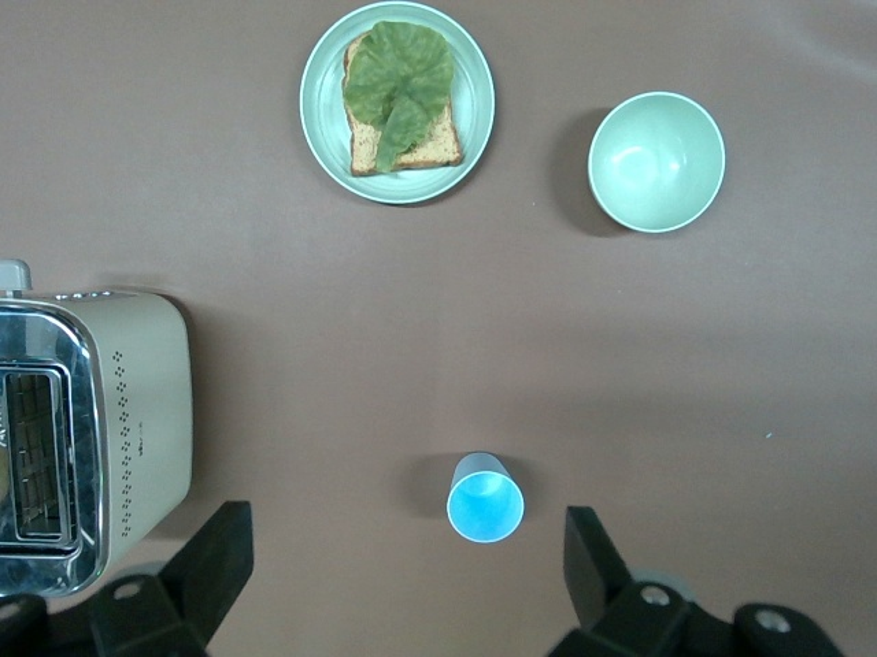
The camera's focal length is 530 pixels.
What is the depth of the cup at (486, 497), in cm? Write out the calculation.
Physical span ≈ 9.0 cm
Edges: (476, 541), (497, 458)
Span in the image = √((497 − 476)² + (541 − 458)²) = 86 px
Distance from the camera = focal length × physical span ÷ span in the image = 530 × 9.0 ÷ 86 = 55.5 cm
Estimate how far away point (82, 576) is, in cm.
44.2
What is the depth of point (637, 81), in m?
0.561
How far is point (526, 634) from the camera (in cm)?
64.2
